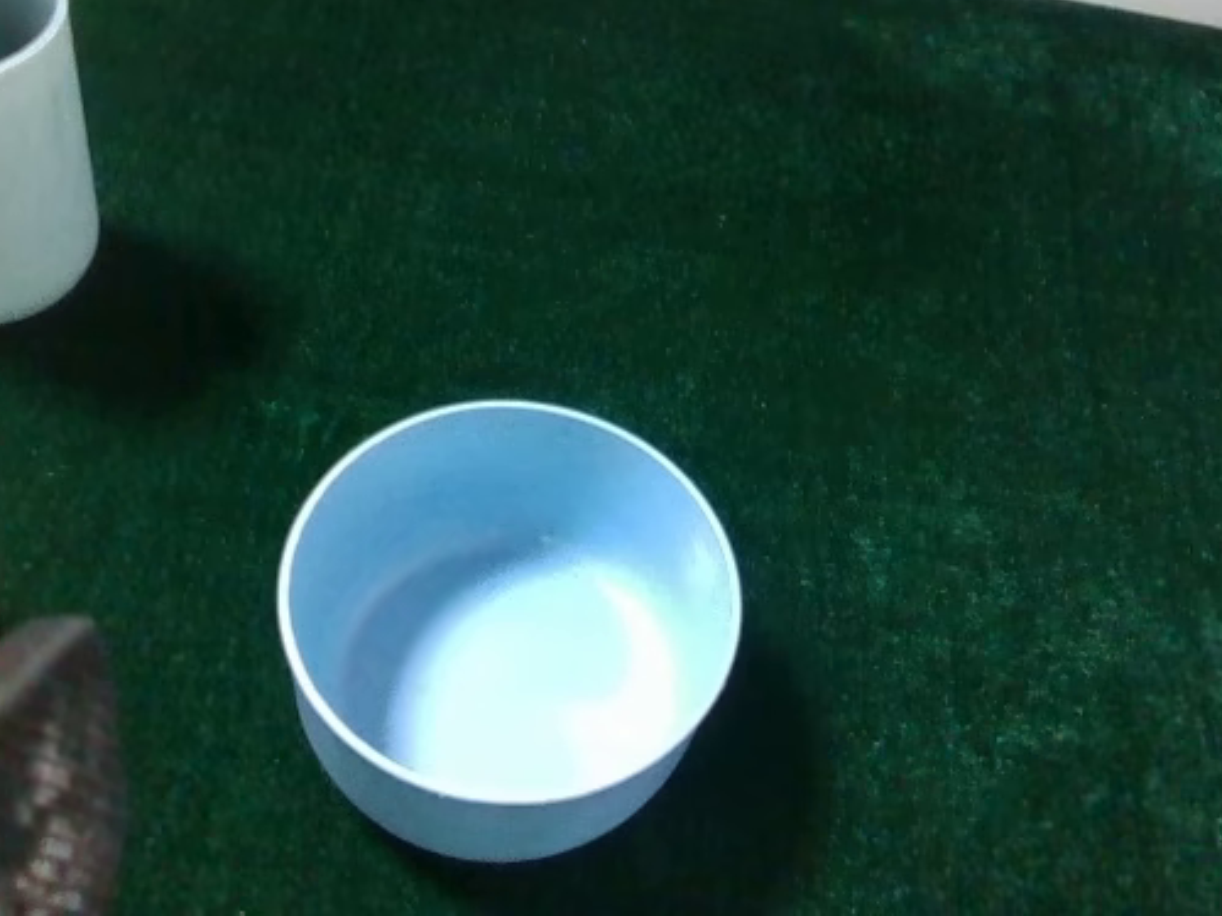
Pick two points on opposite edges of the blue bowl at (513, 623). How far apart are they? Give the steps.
Real size ≈ 11.8 cm
Edge pixels: (461, 404), (569, 850)
Apparent size = √((569 − 461)² + (850 − 404)²) = 459 px
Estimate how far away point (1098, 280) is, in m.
0.548
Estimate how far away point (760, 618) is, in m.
0.435
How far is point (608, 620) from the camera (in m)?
0.424
